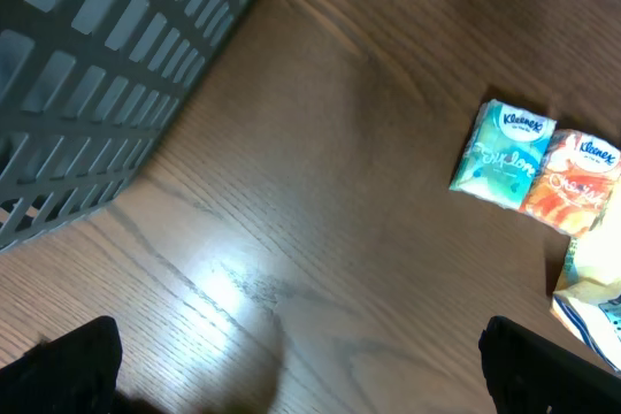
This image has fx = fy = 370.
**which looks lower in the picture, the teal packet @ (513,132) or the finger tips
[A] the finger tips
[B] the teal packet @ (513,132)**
[A] the finger tips

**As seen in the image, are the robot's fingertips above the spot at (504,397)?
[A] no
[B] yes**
[B] yes

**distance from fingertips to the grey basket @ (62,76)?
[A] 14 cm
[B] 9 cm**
[A] 14 cm

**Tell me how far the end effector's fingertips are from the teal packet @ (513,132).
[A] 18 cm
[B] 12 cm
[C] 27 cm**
[C] 27 cm

